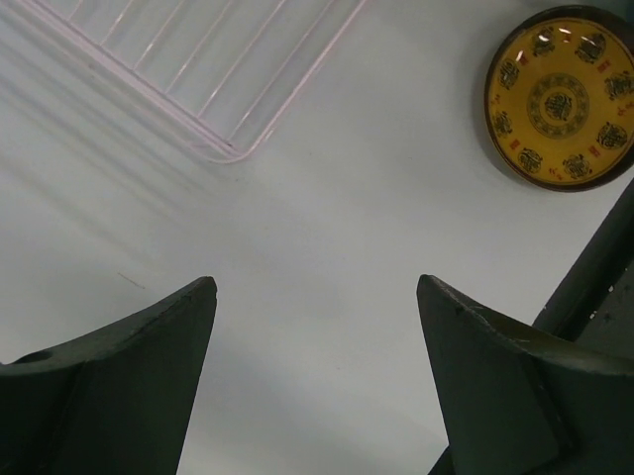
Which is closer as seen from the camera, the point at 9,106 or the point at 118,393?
the point at 118,393

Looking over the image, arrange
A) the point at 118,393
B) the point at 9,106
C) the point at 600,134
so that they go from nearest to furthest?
the point at 118,393 → the point at 9,106 → the point at 600,134

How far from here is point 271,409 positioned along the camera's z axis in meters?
0.331

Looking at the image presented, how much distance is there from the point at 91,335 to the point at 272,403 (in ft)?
0.888

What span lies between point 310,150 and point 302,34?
9.5 cm

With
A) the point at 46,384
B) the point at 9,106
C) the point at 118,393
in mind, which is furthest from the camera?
the point at 9,106

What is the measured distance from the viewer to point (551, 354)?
73 mm

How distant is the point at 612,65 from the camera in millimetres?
335

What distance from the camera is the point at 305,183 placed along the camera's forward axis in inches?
12.86

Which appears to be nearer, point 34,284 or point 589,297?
point 34,284

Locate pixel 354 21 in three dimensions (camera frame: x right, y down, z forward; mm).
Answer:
(24, -170, 325)

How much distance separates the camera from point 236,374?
1.073 ft

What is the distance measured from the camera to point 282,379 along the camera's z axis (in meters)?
0.331

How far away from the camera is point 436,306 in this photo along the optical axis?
0.127m

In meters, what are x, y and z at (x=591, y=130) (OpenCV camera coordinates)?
(0.230, -0.083, 0.338)

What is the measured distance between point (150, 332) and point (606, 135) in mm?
390

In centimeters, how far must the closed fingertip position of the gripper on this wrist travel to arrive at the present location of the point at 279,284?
18.4

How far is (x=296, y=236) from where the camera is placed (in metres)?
0.327

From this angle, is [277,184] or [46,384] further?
[277,184]

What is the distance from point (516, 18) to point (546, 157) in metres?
0.121

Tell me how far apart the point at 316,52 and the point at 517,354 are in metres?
0.304

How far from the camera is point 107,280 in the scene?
316mm

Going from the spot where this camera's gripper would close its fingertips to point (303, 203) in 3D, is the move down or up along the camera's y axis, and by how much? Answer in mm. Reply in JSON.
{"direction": "up", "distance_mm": 39}

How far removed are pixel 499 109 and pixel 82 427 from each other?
0.353 m

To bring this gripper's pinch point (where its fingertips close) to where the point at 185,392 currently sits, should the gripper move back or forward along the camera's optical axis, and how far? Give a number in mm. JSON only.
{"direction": "back", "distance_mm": 31}

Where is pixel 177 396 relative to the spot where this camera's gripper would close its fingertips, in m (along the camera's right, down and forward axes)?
(-0.041, 0.032, -0.038)

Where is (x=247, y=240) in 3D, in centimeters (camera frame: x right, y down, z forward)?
(-6.5, 1.0, 32.4)
